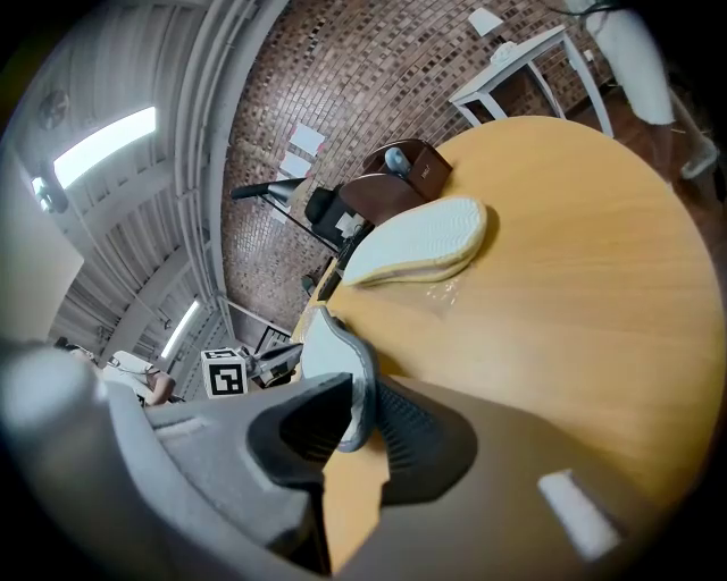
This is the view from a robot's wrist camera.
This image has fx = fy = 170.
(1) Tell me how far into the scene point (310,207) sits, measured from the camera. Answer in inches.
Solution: 55.1 in.
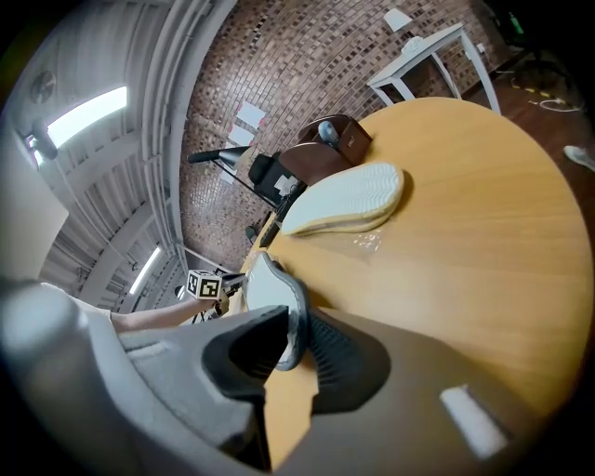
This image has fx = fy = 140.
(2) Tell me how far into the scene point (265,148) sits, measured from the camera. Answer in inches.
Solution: 59.8 in.
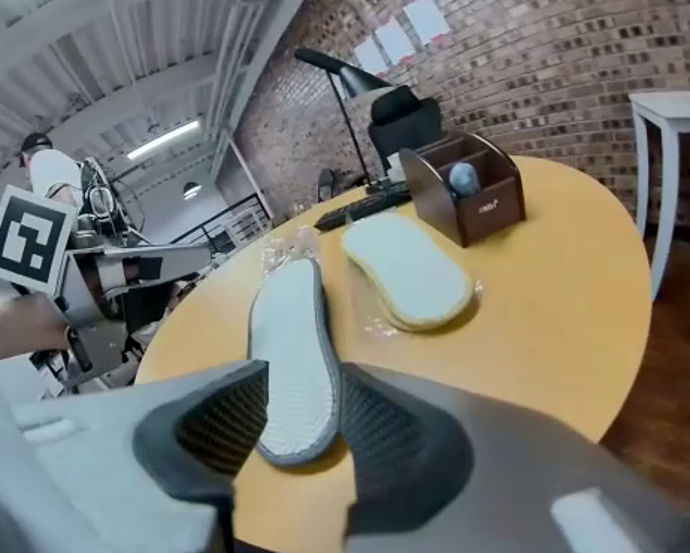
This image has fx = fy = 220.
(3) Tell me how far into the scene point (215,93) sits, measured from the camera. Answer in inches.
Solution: 89.1 in.
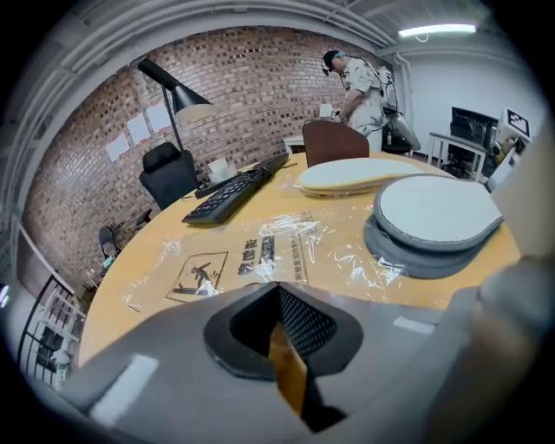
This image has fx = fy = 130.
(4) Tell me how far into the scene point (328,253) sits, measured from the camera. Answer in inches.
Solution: 5.2 in.
